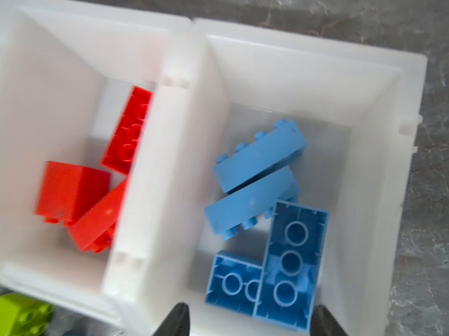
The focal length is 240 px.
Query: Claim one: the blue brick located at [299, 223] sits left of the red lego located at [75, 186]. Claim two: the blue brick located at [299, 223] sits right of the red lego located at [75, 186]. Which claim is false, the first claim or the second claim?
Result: the first claim
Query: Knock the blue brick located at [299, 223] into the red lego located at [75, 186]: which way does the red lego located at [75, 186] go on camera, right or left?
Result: left
